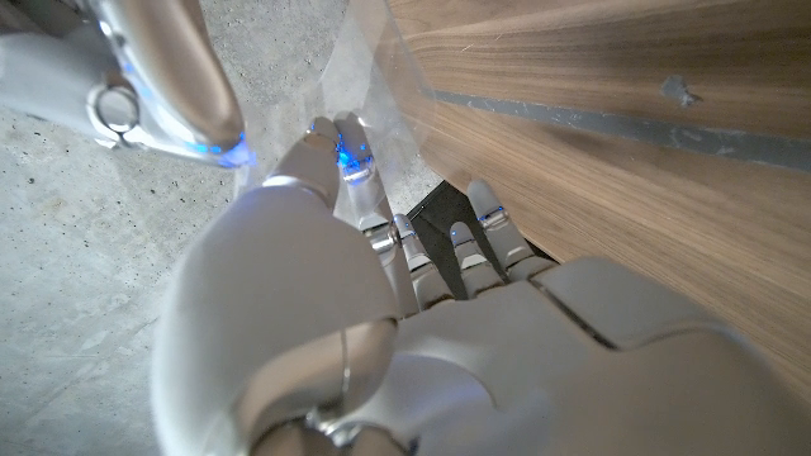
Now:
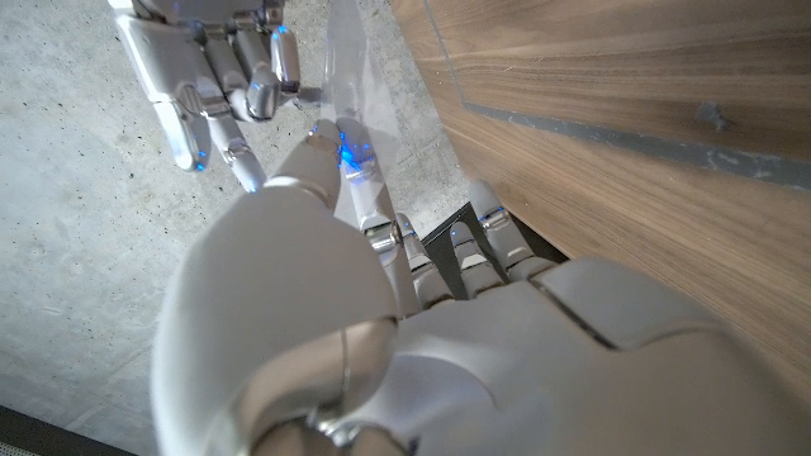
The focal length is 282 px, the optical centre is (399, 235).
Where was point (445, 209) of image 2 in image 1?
[408, 200]
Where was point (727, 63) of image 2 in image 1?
[695, 32]
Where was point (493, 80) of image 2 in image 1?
[450, 62]
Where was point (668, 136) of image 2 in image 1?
[631, 114]
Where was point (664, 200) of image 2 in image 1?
[626, 181]
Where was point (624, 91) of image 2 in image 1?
[586, 68]
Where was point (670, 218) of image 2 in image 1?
[632, 199]
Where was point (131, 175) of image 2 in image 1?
[30, 180]
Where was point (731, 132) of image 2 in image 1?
[696, 107]
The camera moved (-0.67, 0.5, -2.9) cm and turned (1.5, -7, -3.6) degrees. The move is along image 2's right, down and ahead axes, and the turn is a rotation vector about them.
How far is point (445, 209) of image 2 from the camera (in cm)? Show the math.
In image 1: (408, 200)
Lens distortion: small
Corrected for the turn = (408, 200) rotated by (-1.5, 7, 3.6) degrees = (445, 209)
Disparity in x = 445 - 445 = 0 px, too small to triangulate
Depth by eye: about 89.7 cm
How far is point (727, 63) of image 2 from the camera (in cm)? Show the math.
In image 1: (695, 32)
Lens distortion: small, but non-square pixels can throw off triangulation
Depth by eye: about 16.1 cm
